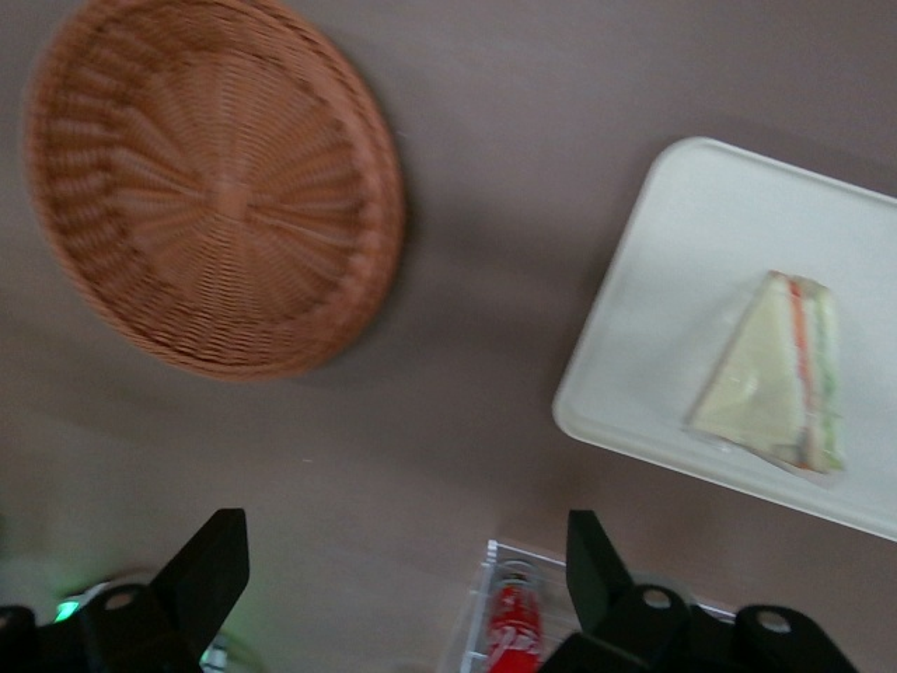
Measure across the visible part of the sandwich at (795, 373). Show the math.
True size ≈ 14.7 cm
Edge pixels: (760, 456), (830, 294)
Size in pixels = √((830 − 760)² + (456 − 294)²) = 176 px
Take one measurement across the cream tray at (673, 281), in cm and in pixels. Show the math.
True size ≈ 27.2 cm
Edge pixels: (720, 484), (820, 176)
Size in pixels = √((820 − 720)² + (484 − 176)²) = 324 px
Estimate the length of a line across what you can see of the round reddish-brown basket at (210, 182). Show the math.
True size ≈ 29.0 cm
Edge pixels: (31, 189), (402, 189)
Size in pixels = 402 − 31 = 371 px
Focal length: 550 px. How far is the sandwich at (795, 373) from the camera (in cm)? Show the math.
Distance = focal length × true size / size in pixels = 550 × 14.7 / 176 = 45.9 cm
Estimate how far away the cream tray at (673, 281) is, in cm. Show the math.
Distance = focal length × true size / size in pixels = 550 × 27.2 / 324 = 46.2 cm
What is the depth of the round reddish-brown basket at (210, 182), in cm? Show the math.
Distance = focal length × true size / size in pixels = 550 × 29.0 / 371 = 43.0 cm
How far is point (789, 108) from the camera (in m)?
0.383
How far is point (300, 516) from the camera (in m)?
0.581
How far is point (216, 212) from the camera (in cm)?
45.0
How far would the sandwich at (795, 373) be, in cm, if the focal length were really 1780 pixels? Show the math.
Distance = focal length × true size / size in pixels = 1780 × 14.7 / 176 = 148.7 cm
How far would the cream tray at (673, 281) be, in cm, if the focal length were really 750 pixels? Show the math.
Distance = focal length × true size / size in pixels = 750 × 27.2 / 324 = 63.0 cm
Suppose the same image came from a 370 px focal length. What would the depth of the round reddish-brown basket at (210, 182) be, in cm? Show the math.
Distance = focal length × true size / size in pixels = 370 × 29.0 / 371 = 28.9 cm
